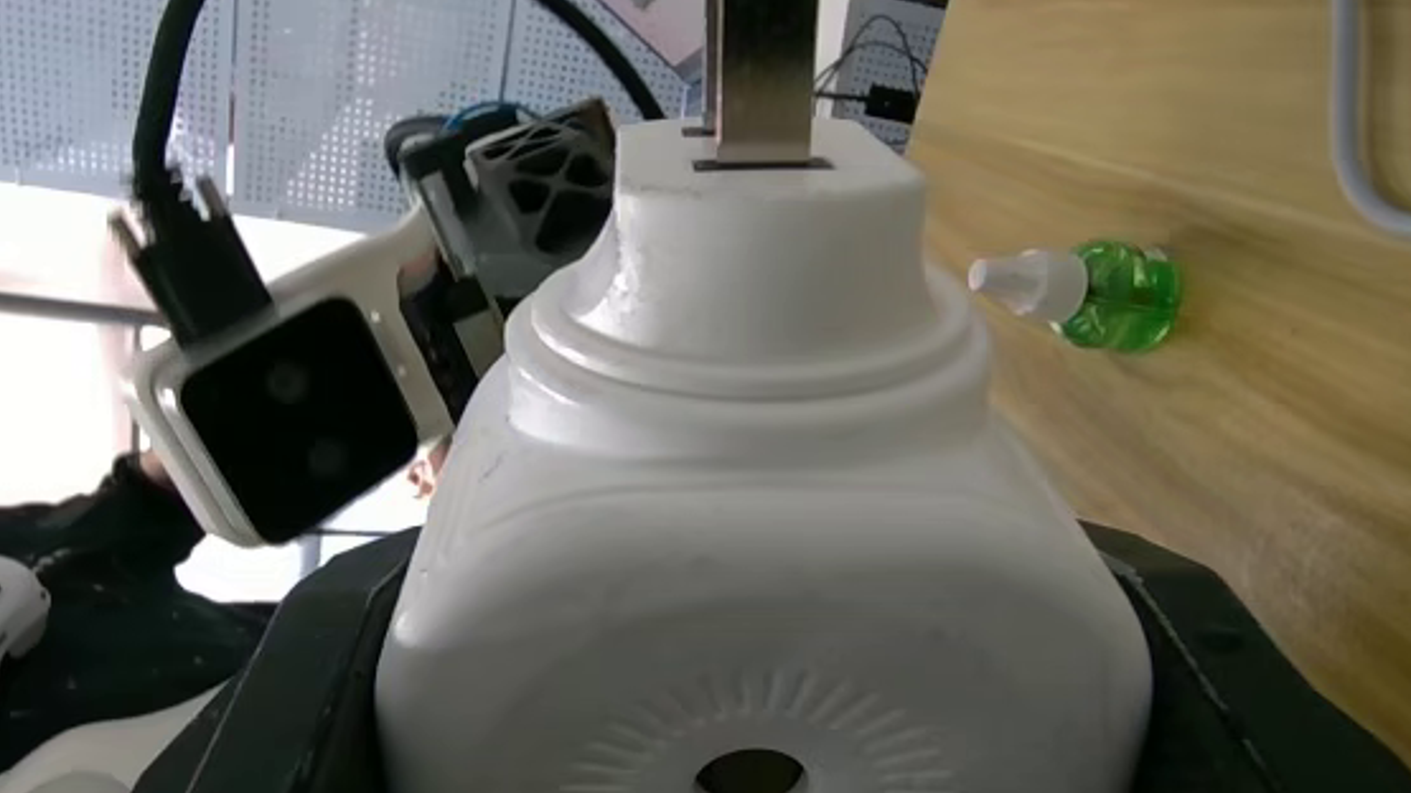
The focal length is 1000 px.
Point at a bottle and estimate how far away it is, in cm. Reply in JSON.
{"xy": [1107, 293], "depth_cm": 40.9}
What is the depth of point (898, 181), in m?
0.067
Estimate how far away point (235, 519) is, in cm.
19.7
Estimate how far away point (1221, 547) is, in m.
0.383
